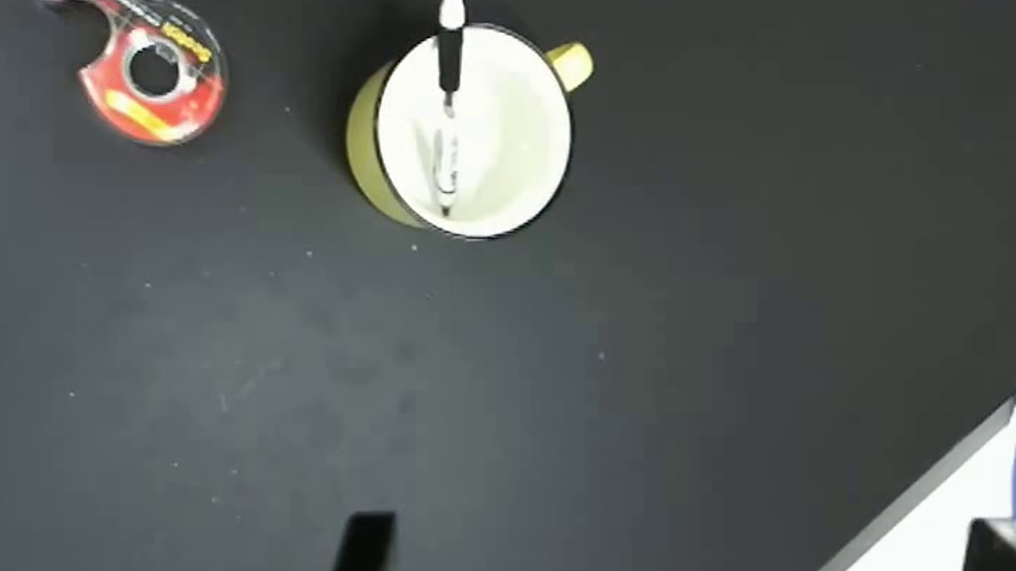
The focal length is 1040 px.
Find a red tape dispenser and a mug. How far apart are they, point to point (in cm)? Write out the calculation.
Red tape dispenser: pixel (159, 29), depth ≈ 48.0 cm
Mug: pixel (513, 110), depth ≈ 47.6 cm
Difference in the image plane ≈ 16.7 cm
Depth difference = 48.0 - 47.6 = 0.4 cm
Total distance = sqrt(difference in the image plane^2 + depth difference^2) = sqrt(16.7^2 + 0.4^2) = 16.7 cm
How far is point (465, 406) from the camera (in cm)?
58.9
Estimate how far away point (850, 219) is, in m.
0.656
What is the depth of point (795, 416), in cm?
67.1
